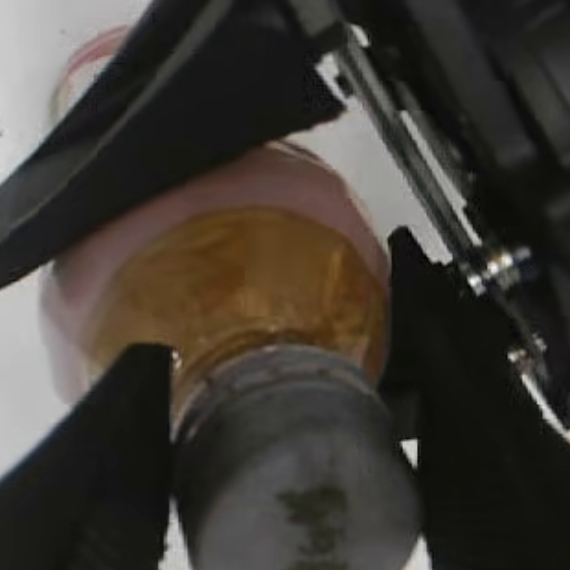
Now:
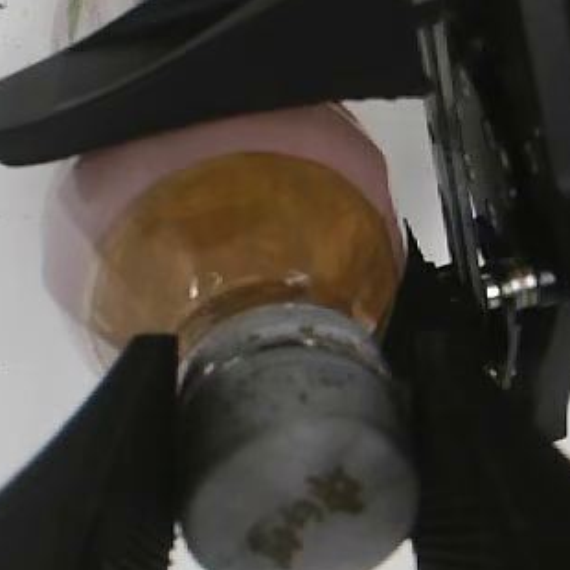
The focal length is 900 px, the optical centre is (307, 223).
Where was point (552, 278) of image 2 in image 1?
[527, 251]
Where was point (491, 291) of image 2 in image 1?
[473, 280]
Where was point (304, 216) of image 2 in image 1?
[268, 257]
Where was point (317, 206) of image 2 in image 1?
[279, 245]
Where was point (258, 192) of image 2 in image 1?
[219, 246]
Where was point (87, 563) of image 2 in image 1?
on the gripper
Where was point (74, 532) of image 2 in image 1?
on the gripper
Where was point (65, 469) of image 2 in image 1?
on the gripper
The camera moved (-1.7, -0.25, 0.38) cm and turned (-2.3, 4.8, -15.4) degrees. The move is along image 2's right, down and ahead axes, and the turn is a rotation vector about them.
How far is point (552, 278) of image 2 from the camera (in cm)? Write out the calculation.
Match in image 1: (527, 251)
Lens distortion: small
Corrected for the turn = (527, 251) rotated by (2.3, -4.8, 15.4) degrees = (439, 262)
Disparity in x = 439 - 552 = -113 px
Pixels from centre = 439 - 307 = 132 px
Depth = (focal length * move right - pixels from centre * move ahead) / disparity = (900 * (-1.7) - 132 * 0.38) / (-113) = (-1530 - 50.16) / (-113) = -1580.16 / (-113) = 14.0 cm
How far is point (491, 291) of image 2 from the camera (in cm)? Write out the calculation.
Match in image 1: (473, 280)
Lens distortion: small
Corrected for the turn = (473, 280) rotated by (2.3, -4.8, 15.4) degrees = (381, 275)
Disparity in x = 381 - 491 = -110 px
Pixels from centre = 381 - 307 = 74 px
Depth = (focal length * move right - pixels from centre * move ahead) / disparity = (900 * (-1.7) - 74 * 0.38) / (-110) = (-1530 - 28.12) / (-110) = -1558.12 / (-110) = 14.2 cm
